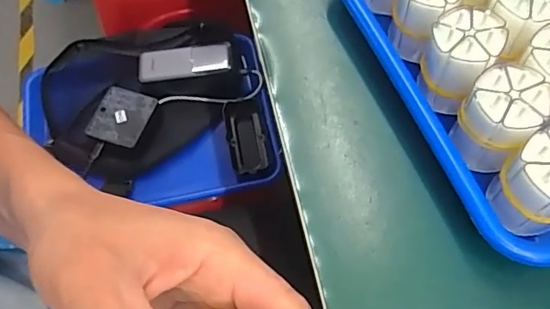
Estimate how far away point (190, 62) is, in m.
0.68
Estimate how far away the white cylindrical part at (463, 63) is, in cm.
28.6
